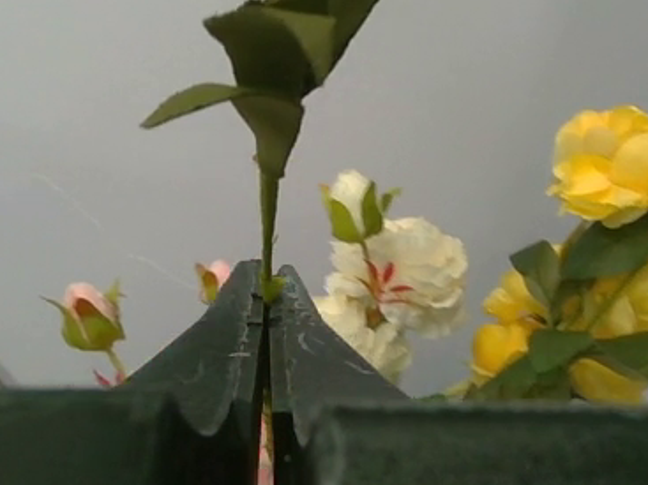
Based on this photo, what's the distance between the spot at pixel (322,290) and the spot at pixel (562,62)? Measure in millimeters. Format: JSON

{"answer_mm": 258}

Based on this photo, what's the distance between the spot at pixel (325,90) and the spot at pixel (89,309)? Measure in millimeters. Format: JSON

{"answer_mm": 308}

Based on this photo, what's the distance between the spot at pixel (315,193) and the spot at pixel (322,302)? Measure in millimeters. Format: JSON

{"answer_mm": 201}

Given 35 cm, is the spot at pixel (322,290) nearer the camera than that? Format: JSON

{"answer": false}

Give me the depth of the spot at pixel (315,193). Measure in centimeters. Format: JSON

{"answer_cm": 55.0}

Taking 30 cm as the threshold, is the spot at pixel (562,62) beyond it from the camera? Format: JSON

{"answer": true}

